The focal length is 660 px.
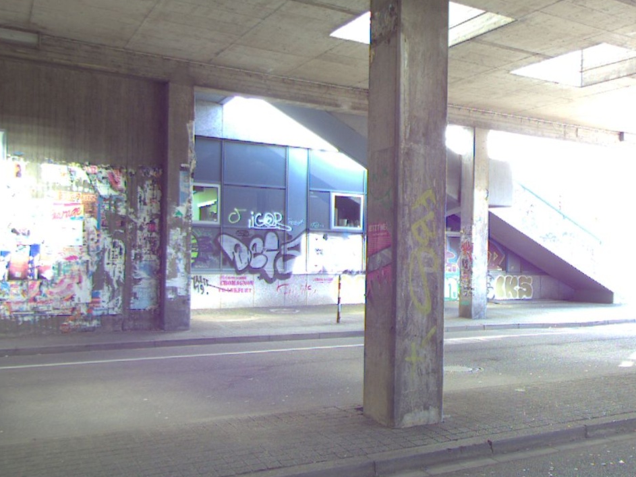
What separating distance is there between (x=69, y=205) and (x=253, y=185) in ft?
18.9

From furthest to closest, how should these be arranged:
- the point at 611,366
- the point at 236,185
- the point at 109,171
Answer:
the point at 236,185 → the point at 109,171 → the point at 611,366

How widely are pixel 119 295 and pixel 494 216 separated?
10.7 meters

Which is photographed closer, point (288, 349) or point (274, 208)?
point (288, 349)

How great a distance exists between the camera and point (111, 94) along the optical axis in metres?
12.5

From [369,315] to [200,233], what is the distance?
11.7 meters

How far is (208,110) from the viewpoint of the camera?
1665cm

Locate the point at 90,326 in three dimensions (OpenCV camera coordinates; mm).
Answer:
(-3984, 1492, 12267)

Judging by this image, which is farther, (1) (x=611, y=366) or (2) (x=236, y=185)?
(2) (x=236, y=185)

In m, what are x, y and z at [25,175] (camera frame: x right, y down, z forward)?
(-4.88, -1.01, 11.91)

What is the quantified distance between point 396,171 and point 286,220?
40.8 feet

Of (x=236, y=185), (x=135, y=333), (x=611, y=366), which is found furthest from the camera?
(x=236, y=185)

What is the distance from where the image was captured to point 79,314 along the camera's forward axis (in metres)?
12.3

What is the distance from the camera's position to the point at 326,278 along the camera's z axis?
18009 mm

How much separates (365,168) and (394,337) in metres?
1.36

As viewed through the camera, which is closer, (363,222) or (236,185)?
(363,222)

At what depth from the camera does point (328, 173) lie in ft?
59.3

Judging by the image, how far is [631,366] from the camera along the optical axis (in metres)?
7.65

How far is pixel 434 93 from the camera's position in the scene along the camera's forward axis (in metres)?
5.36

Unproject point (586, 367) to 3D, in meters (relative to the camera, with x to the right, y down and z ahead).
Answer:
(3.46, 1.60, 8.18)

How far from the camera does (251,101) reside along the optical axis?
17.2 metres

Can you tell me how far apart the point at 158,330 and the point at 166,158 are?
10.0ft

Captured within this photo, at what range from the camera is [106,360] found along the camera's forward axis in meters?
9.24
